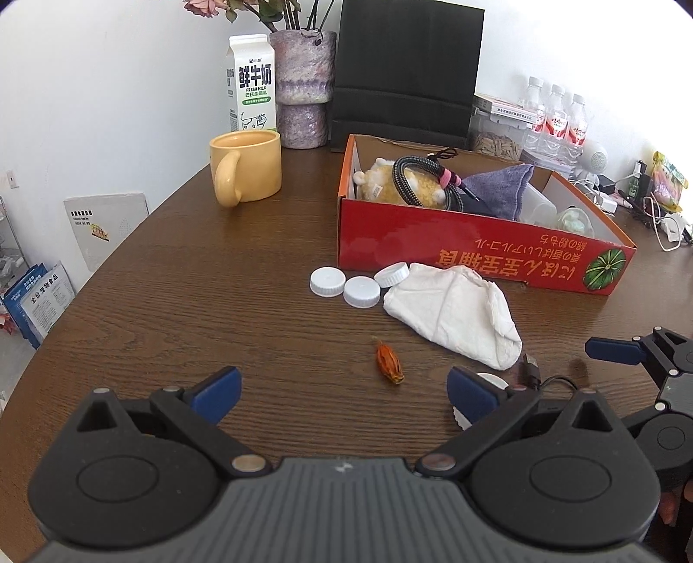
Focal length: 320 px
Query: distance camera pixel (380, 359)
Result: It's about 21 cm away.
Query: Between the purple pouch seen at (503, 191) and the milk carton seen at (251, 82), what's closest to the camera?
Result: The purple pouch sits closer.
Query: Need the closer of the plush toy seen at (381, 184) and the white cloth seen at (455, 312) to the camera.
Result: The white cloth, I think.
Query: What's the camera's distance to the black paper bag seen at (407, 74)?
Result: The camera is 47 cm from the black paper bag seen at (407, 74).
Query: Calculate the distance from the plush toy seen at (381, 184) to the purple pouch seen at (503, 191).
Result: About 16 cm apart.
